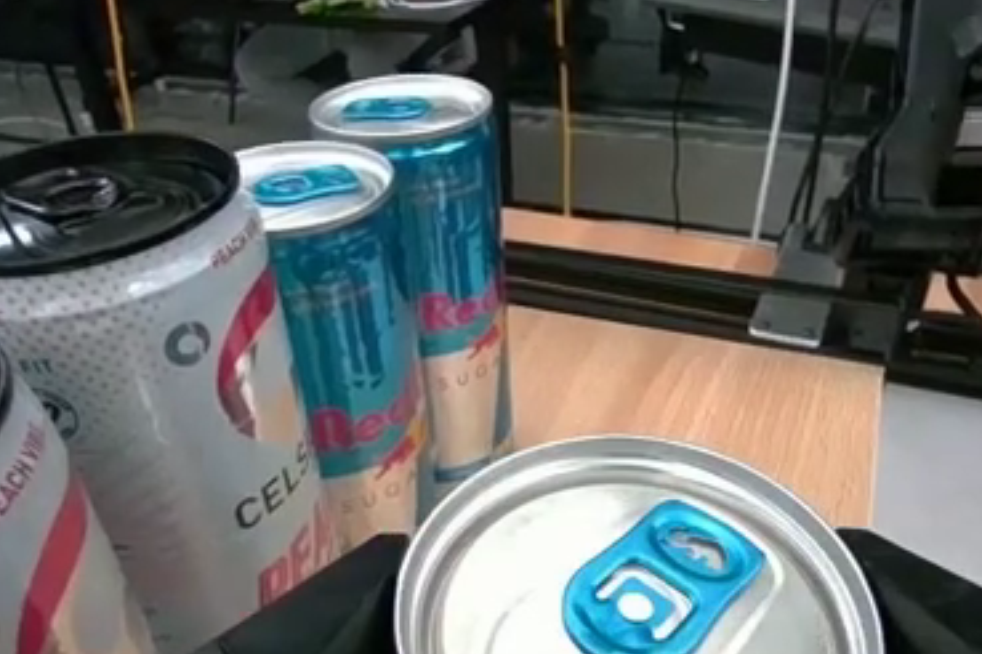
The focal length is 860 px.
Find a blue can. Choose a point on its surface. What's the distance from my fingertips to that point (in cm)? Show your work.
Where the fingertips would meet: pixel (604, 568), depth: about 11.0 cm
Blue can: pixel (419, 115), depth: about 23.1 cm
Forward = object depth - fingertip depth = 23.1 - 11.0 = 12.1 cm
Right of the fingertips: about -3.8 cm
Down from the fingertips: about -10.0 cm
Total distance = sqrt(forward^2 + right^2 + down^2) = sqrt(12.1^2 + (-3.8)^2 + (-10.0)^2) = 16.2 cm
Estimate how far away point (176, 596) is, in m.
0.163
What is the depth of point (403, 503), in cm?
23.5
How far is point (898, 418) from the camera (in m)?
0.562
